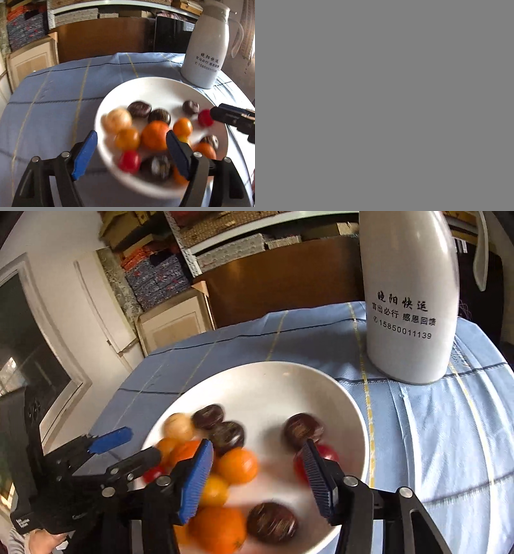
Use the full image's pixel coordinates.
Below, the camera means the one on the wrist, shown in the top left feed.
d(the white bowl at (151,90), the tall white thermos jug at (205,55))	7.9 inches.
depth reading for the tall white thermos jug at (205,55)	9.9 inches.
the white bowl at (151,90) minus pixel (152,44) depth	-27.7 inches.
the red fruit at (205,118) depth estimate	7.2 inches.
